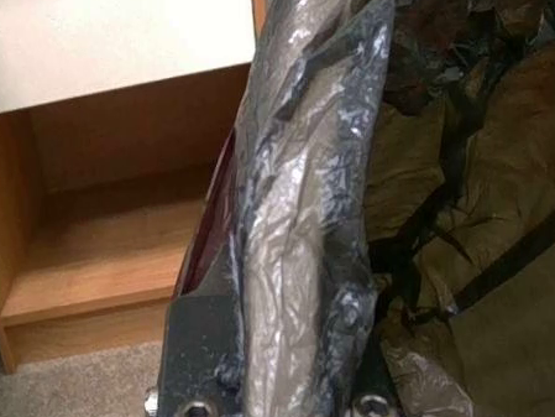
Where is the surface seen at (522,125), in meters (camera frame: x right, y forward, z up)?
(0.079, 0.206, 0.020)

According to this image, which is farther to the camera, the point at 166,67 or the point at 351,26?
the point at 166,67

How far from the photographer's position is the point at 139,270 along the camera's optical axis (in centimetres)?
79.3

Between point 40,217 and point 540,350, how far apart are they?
83.4 cm

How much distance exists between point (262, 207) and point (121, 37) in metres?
0.576

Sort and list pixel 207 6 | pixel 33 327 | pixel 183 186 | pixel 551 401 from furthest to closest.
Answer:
pixel 183 186 > pixel 33 327 > pixel 207 6 > pixel 551 401

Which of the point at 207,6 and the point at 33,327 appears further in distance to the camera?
the point at 33,327

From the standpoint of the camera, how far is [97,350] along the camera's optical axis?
0.772 metres

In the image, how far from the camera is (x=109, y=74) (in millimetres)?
655

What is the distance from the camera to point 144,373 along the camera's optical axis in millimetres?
737

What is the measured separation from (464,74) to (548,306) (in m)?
0.071

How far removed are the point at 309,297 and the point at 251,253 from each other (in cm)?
1.2

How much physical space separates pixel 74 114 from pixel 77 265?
22.6cm

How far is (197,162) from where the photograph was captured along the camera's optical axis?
1.009 m

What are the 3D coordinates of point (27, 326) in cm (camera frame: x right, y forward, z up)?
(-32.5, 74.9, -11.5)

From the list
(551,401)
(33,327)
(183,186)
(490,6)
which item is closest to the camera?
(490,6)

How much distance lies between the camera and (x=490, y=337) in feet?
0.736

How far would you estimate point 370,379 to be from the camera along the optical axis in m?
0.110

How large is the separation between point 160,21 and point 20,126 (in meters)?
0.349

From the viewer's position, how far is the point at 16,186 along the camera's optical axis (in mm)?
834

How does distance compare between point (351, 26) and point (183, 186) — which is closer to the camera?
point (351, 26)

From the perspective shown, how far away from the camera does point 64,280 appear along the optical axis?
30.89 inches

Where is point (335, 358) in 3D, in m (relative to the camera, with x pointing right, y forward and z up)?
(0.010, 0.105, -0.019)
